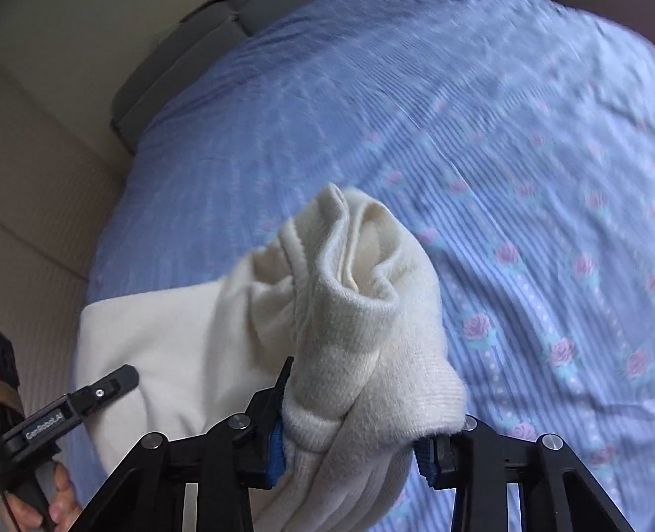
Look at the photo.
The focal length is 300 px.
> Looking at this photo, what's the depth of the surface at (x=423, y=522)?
150 mm
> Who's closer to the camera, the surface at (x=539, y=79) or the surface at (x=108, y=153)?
The surface at (x=539, y=79)
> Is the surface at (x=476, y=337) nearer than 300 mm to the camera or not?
Yep
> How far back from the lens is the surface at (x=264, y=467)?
61 mm
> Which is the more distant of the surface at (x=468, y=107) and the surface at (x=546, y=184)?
The surface at (x=468, y=107)
